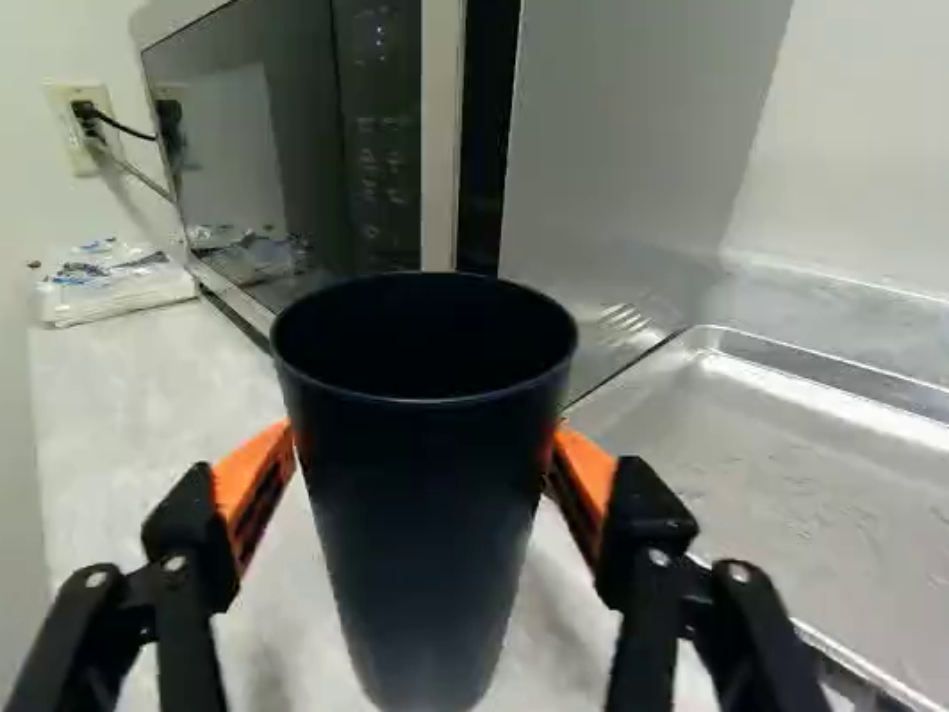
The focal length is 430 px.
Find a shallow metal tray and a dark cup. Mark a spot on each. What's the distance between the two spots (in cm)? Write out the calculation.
Shallow metal tray: pixel (819, 466), depth ≈ 29.8 cm
Dark cup: pixel (423, 380), depth ≈ 18.2 cm
Difference in the image plane ≈ 29.2 cm
Depth difference = 29.8 - 18.2 = 11.6 cm
Distance = √(difference in the image plane² + depth difference²) = √(29.2² + 11.6²) = 31.4 cm
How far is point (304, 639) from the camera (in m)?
0.21
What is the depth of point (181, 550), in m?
0.11
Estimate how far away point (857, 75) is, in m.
0.35
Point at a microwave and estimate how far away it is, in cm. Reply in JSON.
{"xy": [387, 82], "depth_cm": 18.0}
